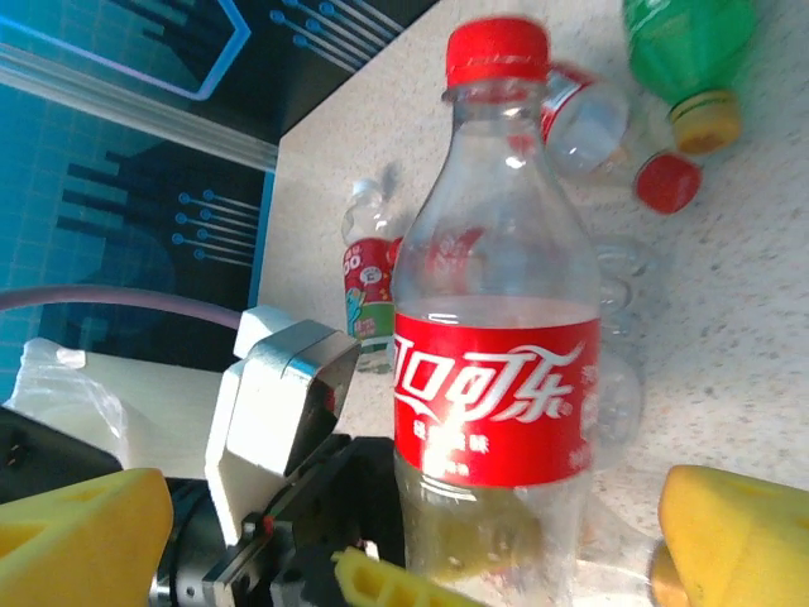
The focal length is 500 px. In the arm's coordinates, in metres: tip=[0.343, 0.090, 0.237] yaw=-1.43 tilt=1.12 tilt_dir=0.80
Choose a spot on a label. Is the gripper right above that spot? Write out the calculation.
Label: pixel (498, 404)
Where the gripper would land: (800, 480)
Error right in the picture ≈ -0.013 m
Error up in the picture ≈ 0.022 m
Picture right, in the arm's axes = (cos(yaw), sin(yaw)) = (cos(-1.43), sin(-1.43)) = (0.140, -0.990)
Picture up, in the arm's axes = (-sin(yaw), cos(yaw)) = (0.990, 0.140)
Move = error right * picture right + error up * picture up = -0.013 * (0.140, -0.990) + 0.022 * (0.990, 0.140) = (0.020, 0.016) m
Target = tip + move = (0.343, 0.090) + (0.020, 0.016) = (0.363, 0.106) m
Length of the move = sqrt(0.020^2 + 0.016^2) = 0.026 m
Lined up (within 0.02 m)? 0.026 >= 0.02, so no
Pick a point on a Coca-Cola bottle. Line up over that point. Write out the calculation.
Coca-Cola bottle: pixel (496, 275)
Where the gripper would land: (800, 480)
Error right in the picture ≈ -0.004 m
Error up in the picture ≈ 0.054 m
Picture right, in the arm's axes = (cos(yaw), sin(yaw)) = (cos(-1.43), sin(-1.43)) = (0.140, -0.990)
Picture up, in the arm's axes = (-sin(yaw), cos(yaw)) = (0.990, 0.140)
Move = error right * picture right + error up * picture up = -0.004 * (0.140, -0.990) + 0.054 * (0.990, 0.140) = (0.053, 0.012) m
Target = tip + move = (0.343, 0.090) + (0.053, 0.012) = (0.396, 0.102) m
Length of the move = sqrt(0.053^2 + 0.012^2) = 0.054 m
Lined up before moving (within 0.02 m)? 0.054 >= 0.02, so no
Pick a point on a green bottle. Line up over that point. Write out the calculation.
Green bottle: pixel (687, 43)
Where the gripper would land: (800, 480)
Error right in the picture ≈ 0.014 m (measured in the arm's xy plane; from this camera angle, the point appears left of the landing spot)
Error up in the picture ≈ 0.213 m
Picture right, in the arm's axes = (cos(yaw), sin(yaw)) = (cos(-1.43), sin(-1.43)) = (0.140, -0.990)
Picture up, in the arm's axes = (-sin(yaw), cos(yaw)) = (0.990, 0.140)
Move = error right * picture right + error up * picture up = 0.014 * (0.140, -0.990) + 0.213 * (0.990, 0.140) = (0.213, 0.016) m
Target = tip + move = (0.343, 0.090) + (0.213, 0.016) = (0.556, 0.106) m
Length of the move = sqrt(0.213^2 + 0.016^2) = 0.214 m
Lined up before moving (within 0.02 m)? 0.214 >= 0.02, so no
